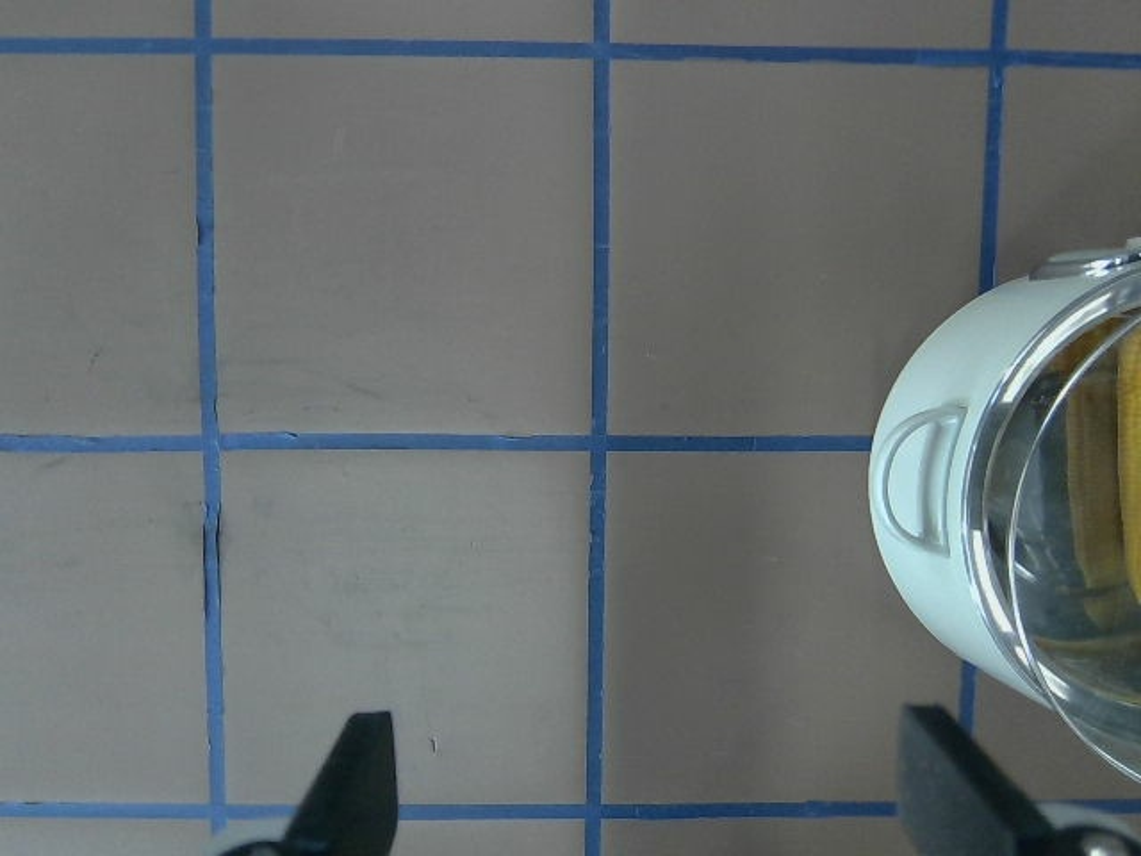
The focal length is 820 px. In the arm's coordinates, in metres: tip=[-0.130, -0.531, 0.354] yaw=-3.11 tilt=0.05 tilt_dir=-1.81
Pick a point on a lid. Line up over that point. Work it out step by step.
Lid: at (1075, 512)
Where the gripper would land: (589, 488)
Offset right in the picture ~ 0.287 m
Offset up in the picture ~ -0.014 m
Picture right, in the arm's axes = (cos(yaw), sin(yaw)) = (cos(-3.11), sin(-3.11)) = (-1.000, -0.032)
Picture up, in the arm's axes = (-sin(yaw), cos(yaw)) = (0.032, -1.000)
Move = offset right * picture right + offset up * picture up = 0.287 * (-1.000, -0.032) + (-0.014) * (0.032, -1.000) = (-0.287, 0.005) m
Target = tip + move = (-0.130, -0.531) + (-0.287, 0.005) = (-0.417, -0.526) m
Length of the move = sqrt((-0.287)**2 + 0.005**2) = 0.287 m
Lined up before moving (within 0.02 m)? 0.287 >= 0.02, so no
